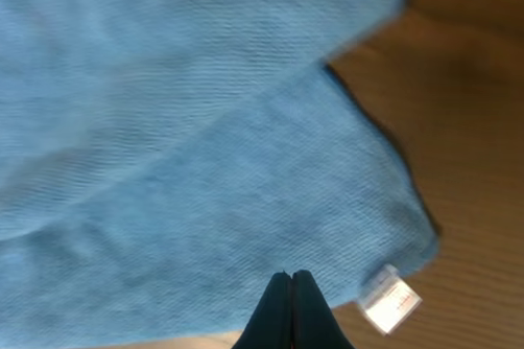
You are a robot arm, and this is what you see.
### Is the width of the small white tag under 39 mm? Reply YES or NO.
YES

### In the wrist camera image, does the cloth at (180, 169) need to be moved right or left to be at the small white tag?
right

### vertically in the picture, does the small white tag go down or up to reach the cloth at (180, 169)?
up

